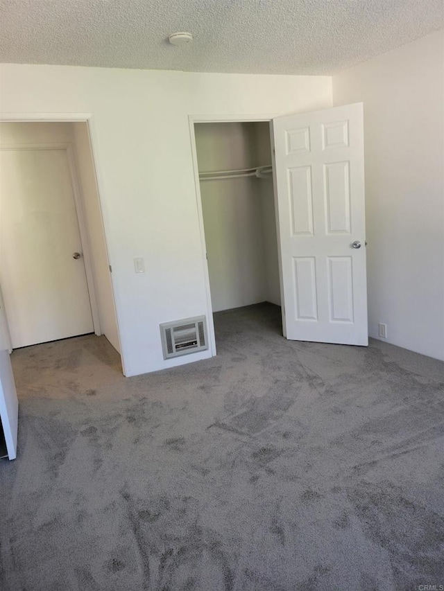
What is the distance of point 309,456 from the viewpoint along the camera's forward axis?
2365 mm

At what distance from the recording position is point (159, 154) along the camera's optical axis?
357cm

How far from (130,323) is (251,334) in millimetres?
1434

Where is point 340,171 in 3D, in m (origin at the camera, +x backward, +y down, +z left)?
(-3.72, -1.08, -1.03)

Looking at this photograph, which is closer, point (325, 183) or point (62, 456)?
point (62, 456)

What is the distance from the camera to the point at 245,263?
5.77 meters

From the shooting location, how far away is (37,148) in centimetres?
457

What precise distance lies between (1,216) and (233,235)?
107 inches

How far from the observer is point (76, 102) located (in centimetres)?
322

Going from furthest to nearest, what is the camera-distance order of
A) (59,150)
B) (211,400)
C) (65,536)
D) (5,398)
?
(59,150) → (211,400) → (5,398) → (65,536)

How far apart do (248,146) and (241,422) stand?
152 inches

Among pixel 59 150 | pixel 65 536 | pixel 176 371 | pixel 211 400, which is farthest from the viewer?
pixel 59 150

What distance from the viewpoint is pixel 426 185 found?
3.37 meters

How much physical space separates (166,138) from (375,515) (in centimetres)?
305

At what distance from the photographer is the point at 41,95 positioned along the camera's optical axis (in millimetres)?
3090

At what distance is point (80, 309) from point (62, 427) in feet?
7.55

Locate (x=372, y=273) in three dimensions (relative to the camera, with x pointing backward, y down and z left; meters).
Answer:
(-4.00, -0.21, -1.41)

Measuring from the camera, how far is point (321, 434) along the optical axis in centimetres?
257

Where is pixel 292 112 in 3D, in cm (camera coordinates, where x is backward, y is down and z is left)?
(-402, -172, -66)

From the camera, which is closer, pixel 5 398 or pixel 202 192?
pixel 5 398

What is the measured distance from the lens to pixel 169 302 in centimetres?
378

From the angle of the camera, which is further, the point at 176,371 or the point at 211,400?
the point at 176,371

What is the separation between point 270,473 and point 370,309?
91.7 inches
